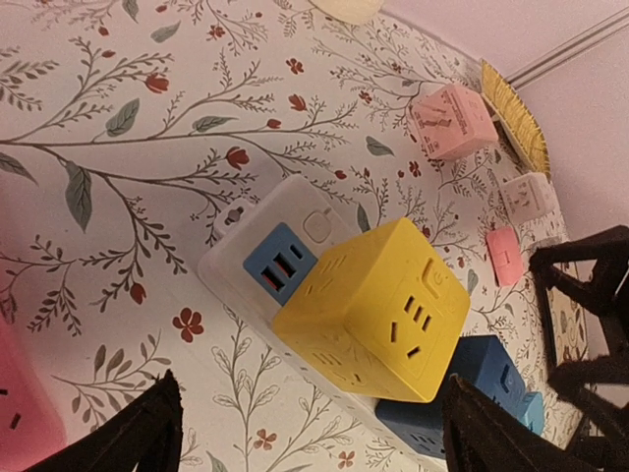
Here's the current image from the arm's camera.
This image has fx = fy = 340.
(1) Does a leftward translation of the gripper move it toward the strip @ column 237, row 260?
Solution: Yes
(2) Toward which side of the photo does the yellow cube @ column 378, row 306 have to be moved to sit in line with the gripper?
Solution: Left
(3) Would the fingertips end up short of the yellow cube @ column 378, row 306 if the gripper moved forward exactly 6 centimeters?
Solution: No
